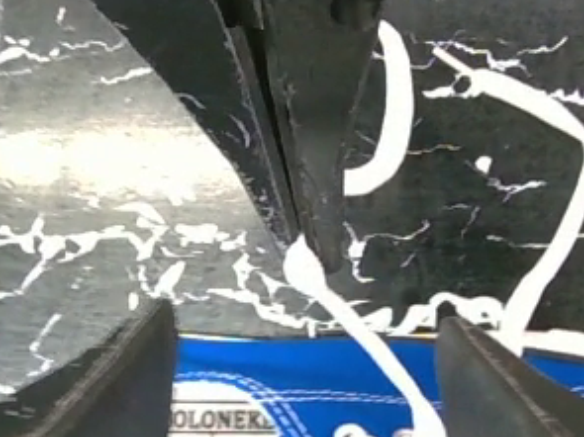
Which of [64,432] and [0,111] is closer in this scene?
[64,432]

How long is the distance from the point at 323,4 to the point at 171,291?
0.199 meters

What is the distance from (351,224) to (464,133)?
0.182 feet

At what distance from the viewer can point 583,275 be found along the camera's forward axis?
0.279 m

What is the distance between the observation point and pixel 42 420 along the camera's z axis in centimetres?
9.2

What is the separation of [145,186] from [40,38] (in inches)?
3.11

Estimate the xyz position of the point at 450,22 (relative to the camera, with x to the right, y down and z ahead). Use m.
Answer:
(0.062, -0.077, 0.304)

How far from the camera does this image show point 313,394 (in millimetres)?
223

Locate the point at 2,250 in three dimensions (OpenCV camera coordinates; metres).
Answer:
(-0.113, 0.012, 0.304)

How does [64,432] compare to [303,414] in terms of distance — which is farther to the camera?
[303,414]

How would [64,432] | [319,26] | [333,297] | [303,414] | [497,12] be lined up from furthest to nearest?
[497,12]
[333,297]
[303,414]
[319,26]
[64,432]

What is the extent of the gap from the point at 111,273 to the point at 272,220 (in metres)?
0.156

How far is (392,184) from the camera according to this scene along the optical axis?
29.3 centimetres

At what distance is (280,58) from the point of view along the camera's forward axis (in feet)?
0.393

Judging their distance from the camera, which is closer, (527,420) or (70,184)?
(527,420)

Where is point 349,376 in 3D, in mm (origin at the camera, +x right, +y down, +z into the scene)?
(18, 49, 239)

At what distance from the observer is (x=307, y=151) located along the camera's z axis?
0.457 ft

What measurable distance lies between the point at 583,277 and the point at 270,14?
20.7cm

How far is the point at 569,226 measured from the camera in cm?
28.3

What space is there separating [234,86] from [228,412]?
0.168 meters

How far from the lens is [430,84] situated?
0.984 ft

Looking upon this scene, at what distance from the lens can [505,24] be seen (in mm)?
302

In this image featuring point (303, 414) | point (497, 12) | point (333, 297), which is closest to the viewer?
point (303, 414)
